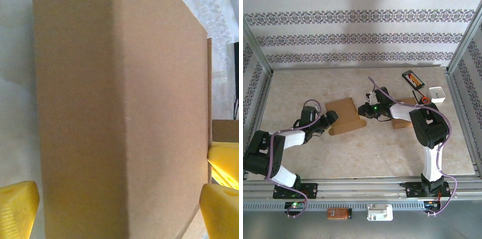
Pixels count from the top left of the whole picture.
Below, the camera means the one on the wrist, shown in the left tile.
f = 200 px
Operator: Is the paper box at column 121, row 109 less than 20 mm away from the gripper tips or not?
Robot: no
